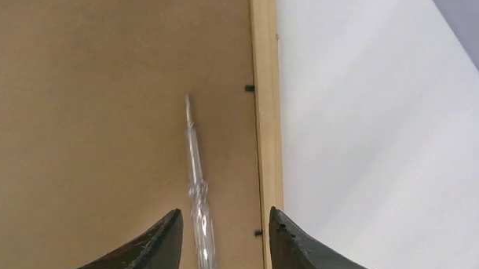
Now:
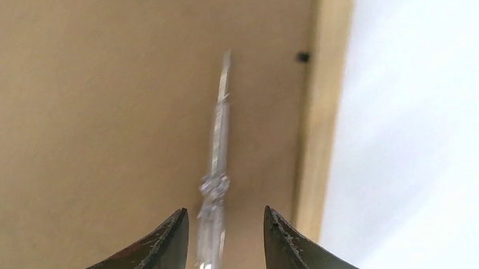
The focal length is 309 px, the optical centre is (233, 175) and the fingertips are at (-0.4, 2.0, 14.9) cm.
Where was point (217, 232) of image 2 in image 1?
[208, 225]
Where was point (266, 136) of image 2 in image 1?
[230, 148]
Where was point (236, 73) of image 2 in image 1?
[198, 108]
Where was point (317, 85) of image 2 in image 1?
[264, 106]
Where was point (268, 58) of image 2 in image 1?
[222, 93]
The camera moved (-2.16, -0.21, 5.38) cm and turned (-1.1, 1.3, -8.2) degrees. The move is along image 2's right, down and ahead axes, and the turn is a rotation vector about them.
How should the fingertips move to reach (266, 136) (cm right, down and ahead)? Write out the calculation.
Match in image 1: (230, 148)
Lens distortion: small
Without the rotation = (230, 148) rotated by (1.1, -1.3, 8.2) degrees = (227, 141)
Parallax in x = 227 - 266 = -39 px
Pixels from centre = 227 - 233 = -6 px
Depth = (focal length * move right - pixels from centre * move ahead) / parallax = (309 * (-2.16) - (-6) * 5.38) / (-39) = (-667.44 - (-32.28)) / (-39) = -635.16 / (-39) = 16.3 cm
Right of the camera = (x - centre x) * depth / focal length = (266 - 233) * 16.3 / 309 = 1.7 cm
Down from the camera = (y - centre y) * depth / focal length = (136 - 175) * 16.3 / 309 = -2.1 cm
From the fingertips = (right, down, depth) - fingertips = (1.7, -2.1, 16.3) - (-0.4, 2.0, 14.9) = (2.1, -4.1, 1.4) cm
Would the fingertips close on that exact spot? no
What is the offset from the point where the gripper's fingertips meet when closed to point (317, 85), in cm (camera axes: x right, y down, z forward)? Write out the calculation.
Match in image 1: (264, 106)
Lens distortion: small
Without the rotation = (264, 106) rotated by (1.1, -1.3, 8.2) degrees = (267, 105)
Parallax in x = 267 - 317 = -50 px
Pixels from centre = 267 - 233 = 34 px
Depth = (focal length * move right - pixels from centre * move ahead) / parallax = (309 * (-2.16) - 34 * 5.38) / (-50) = (-667.44 - 182.92) / (-50) = -850.36 / (-50) = 17.0 cm
Right of the camera = (x - centre x) * depth / focal length = (317 - 233) * 17.0 / 309 = 4.6 cm
Down from the camera = (y - centre y) * depth / focal length = (85 - 175) * 17.0 / 309 = -5.0 cm
From the fingertips = (right, down, depth) - fingertips = (4.6, -5.0, 17.0) - (-0.4, 2.0, 14.9) = (5.0, -7.0, 2.1) cm
Would the fingertips close on that exact spot? no
